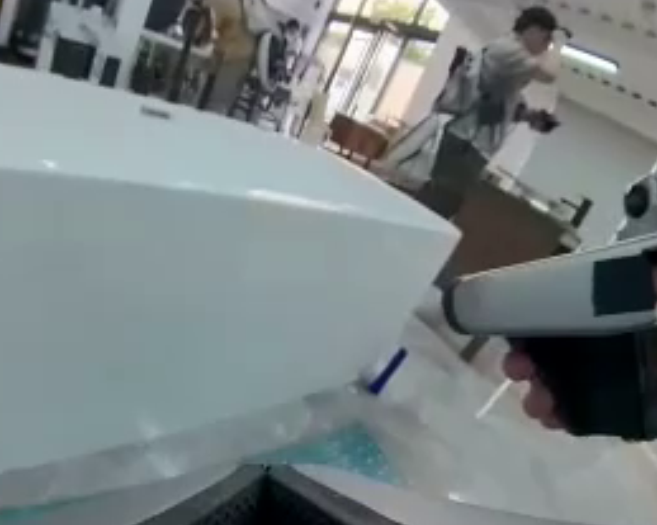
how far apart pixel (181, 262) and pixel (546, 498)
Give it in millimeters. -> 1394 millimetres
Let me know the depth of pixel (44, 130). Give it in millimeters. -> 412 millimetres
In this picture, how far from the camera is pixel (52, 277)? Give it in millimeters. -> 376 millimetres
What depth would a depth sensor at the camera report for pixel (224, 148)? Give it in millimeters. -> 762 millimetres
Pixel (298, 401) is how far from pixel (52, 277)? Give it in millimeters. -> 791 millimetres
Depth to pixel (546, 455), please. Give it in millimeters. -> 1368 millimetres
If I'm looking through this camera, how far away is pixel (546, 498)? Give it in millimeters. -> 1129 millimetres
